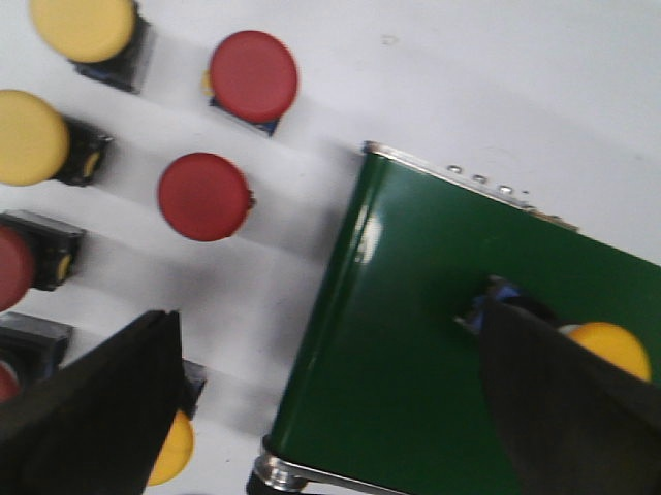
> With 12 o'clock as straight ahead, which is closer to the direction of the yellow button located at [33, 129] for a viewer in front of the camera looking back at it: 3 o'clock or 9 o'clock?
3 o'clock.
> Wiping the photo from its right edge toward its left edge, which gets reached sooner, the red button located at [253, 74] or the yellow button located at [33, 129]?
The red button.
